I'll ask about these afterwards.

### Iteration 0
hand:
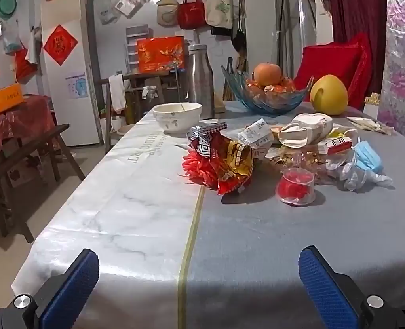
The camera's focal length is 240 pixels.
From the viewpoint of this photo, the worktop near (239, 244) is 0.24m away.

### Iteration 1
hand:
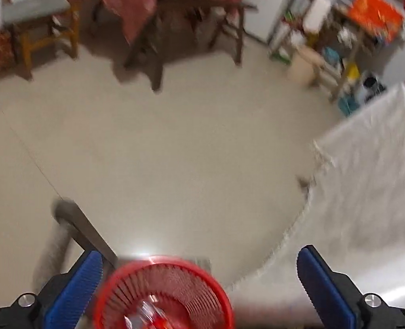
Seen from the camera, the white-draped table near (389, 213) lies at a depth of 0.22m.
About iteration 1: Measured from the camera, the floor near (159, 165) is 1.01m away.

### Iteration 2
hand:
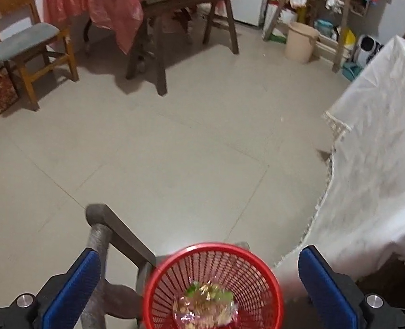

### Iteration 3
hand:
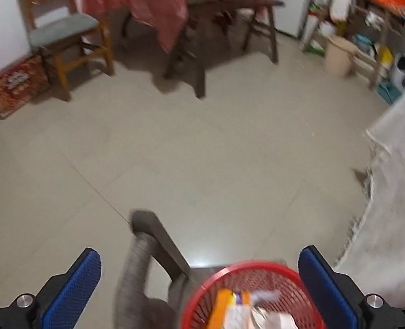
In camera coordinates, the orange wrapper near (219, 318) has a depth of 0.32m.
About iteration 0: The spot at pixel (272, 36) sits 2.19m from the camera.
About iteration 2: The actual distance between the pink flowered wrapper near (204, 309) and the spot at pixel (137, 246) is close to 0.18m.

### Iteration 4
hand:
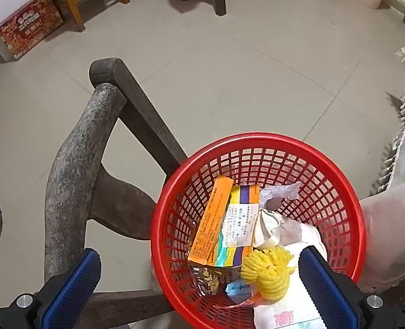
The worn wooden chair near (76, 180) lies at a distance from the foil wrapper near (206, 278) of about 0.18m.
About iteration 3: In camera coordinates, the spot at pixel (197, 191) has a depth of 0.94m.
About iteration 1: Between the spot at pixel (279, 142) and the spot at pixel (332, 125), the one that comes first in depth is the spot at pixel (279, 142).
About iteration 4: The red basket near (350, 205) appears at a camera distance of 0.21m.
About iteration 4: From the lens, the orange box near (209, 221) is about 0.26m away.
